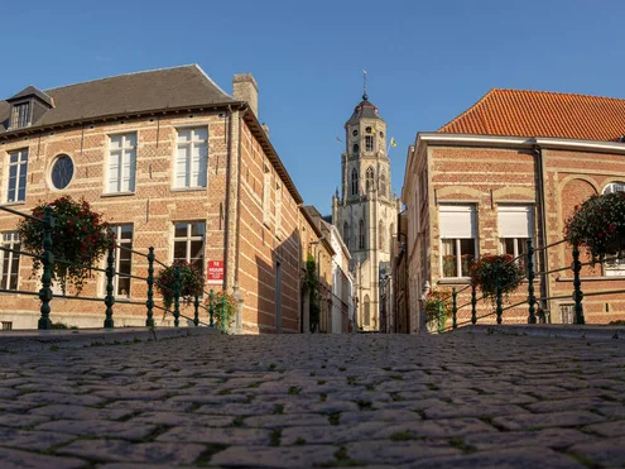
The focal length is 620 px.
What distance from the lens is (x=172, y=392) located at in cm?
313

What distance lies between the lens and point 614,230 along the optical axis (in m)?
11.2

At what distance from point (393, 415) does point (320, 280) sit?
33.7m

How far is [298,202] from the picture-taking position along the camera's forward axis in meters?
29.5

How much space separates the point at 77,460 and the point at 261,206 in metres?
19.9

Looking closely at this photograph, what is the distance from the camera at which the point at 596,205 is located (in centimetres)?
1148

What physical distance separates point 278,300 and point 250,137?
7599 millimetres

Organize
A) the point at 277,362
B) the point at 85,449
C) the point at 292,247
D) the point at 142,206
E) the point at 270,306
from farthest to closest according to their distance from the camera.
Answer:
1. the point at 292,247
2. the point at 270,306
3. the point at 142,206
4. the point at 277,362
5. the point at 85,449

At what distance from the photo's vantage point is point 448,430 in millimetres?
2070

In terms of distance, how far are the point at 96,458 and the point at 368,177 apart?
74756 millimetres

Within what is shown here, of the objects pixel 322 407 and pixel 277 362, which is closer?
pixel 322 407

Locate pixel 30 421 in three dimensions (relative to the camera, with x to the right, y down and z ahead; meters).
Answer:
(-1.06, 0.70, 2.37)

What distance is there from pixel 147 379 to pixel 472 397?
1.92m

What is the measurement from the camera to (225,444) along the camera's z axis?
197cm

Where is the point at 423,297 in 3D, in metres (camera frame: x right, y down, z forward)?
(3.34, 1.90, 18.51)

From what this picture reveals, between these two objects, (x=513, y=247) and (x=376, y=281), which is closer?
(x=513, y=247)

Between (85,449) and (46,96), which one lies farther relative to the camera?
(46,96)

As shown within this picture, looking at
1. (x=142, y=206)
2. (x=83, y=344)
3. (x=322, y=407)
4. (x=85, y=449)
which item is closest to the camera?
(x=85, y=449)

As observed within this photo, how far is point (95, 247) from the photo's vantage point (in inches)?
568

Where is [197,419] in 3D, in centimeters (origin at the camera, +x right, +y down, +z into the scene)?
(-44, 71, 242)

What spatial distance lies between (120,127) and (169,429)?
18561 mm

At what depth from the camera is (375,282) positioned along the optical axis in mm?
76884

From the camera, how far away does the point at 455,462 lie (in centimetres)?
165
